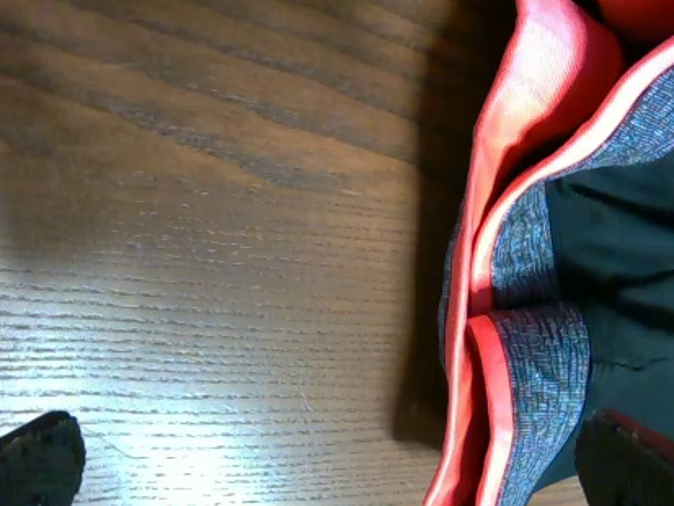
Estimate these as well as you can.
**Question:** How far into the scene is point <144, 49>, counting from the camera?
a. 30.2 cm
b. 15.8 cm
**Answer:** b

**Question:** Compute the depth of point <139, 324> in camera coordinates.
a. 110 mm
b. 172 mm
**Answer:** b

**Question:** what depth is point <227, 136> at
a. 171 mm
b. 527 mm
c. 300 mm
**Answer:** a

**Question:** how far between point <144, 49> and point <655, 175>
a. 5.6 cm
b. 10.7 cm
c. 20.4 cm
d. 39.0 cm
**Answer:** c

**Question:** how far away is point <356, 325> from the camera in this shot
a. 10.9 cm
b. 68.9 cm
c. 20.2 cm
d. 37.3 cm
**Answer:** c

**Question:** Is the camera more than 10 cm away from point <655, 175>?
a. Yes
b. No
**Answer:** a

